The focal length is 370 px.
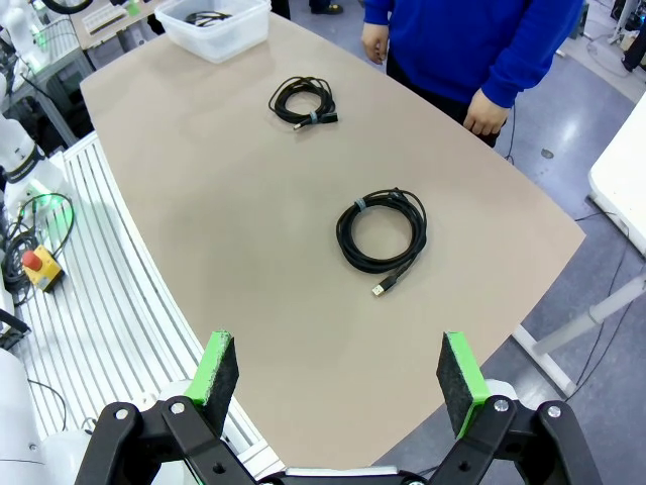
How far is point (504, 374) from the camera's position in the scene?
1244 millimetres

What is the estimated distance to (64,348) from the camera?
0.610 meters

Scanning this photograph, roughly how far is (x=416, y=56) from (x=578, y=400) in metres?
1.405

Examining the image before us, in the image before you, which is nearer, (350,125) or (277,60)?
(350,125)

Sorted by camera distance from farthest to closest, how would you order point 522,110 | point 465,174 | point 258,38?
point 522,110
point 258,38
point 465,174

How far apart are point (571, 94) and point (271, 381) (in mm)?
2828

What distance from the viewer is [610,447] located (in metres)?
1.007

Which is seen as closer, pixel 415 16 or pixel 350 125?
pixel 350 125

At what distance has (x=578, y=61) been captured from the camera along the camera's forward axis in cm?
233.9

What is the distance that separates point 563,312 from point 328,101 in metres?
1.354

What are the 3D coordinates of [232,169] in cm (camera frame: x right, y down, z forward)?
(-16.5, -13.8, 61.9)

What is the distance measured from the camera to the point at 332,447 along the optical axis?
1.309ft

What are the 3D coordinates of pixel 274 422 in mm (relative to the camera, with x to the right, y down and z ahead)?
(-65, 219, 416)

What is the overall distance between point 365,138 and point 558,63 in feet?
9.270

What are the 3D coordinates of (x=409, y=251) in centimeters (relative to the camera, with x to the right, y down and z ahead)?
(11.6, 0.5, 50.2)

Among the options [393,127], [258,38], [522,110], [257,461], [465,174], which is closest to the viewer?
[257,461]

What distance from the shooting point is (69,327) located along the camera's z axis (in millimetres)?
632

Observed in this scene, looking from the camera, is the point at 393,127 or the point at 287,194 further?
the point at 393,127

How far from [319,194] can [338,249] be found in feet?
0.346

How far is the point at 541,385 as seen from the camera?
120.3 centimetres

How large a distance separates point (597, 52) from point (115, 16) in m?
3.978

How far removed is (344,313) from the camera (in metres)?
0.484

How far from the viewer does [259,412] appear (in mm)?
422
